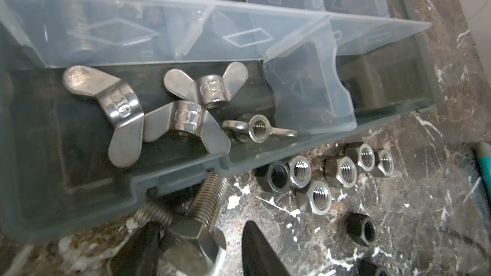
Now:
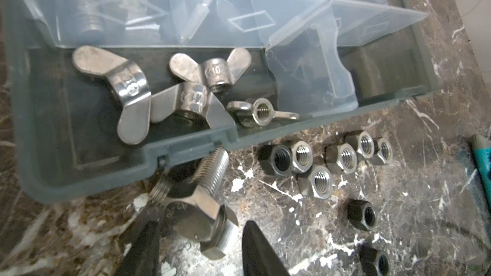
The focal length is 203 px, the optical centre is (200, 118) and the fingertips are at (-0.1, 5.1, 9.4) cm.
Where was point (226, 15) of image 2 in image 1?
[221, 33]
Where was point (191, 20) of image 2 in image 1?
[185, 39]
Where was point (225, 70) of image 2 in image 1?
[220, 87]
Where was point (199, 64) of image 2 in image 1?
[194, 81]
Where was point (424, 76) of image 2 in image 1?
[427, 87]
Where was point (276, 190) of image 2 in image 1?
[274, 206]
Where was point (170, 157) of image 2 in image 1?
[160, 189]
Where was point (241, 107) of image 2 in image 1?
[236, 127]
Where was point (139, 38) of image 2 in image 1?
[132, 56]
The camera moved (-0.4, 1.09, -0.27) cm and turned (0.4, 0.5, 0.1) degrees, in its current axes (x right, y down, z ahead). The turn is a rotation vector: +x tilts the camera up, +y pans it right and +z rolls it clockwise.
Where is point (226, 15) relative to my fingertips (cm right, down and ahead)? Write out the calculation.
In image 1: (221, 33)
Lens distortion: small, but non-square pixels can throw off triangulation
Depth ≈ 11.0 cm
Right of the camera ≈ 1.4 cm
Down from the camera ≈ -5.2 cm
Offset = (right, down, depth) − fingertips = (1.4, -5.2, 11.0) − (-0.1, 5.1, 9.4) = (1.5, -10.3, 1.6) cm
Between the fingers? no
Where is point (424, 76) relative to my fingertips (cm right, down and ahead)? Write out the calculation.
In image 1: (427, 87)
Lens distortion: small
Corrected for the turn = (427, 87) rotated by (-0.4, -0.5, -0.1) degrees = (423, 88)
Parallax in y = 88 − 76 = 12 px
Pixels from centre = 88 − 118 = -30 px
Depth = (focal length × move down − pixels from centre × move ahead) ÷ parallax = (203 × 1.09 − (-30) × (-0.27)) ÷ 12 = (221.27 − 8.1) ÷ 12 = 213.17 ÷ 12 = 17.8 cm
Right of the camera ≈ 19.8 cm
Down from the camera ≈ -3.4 cm
Offset = (right, down, depth) − fingertips = (19.8, -3.4, 17.8) − (-0.1, 5.1, 9.4) = (19.9, -8.5, 8.4) cm
Between the fingers? no
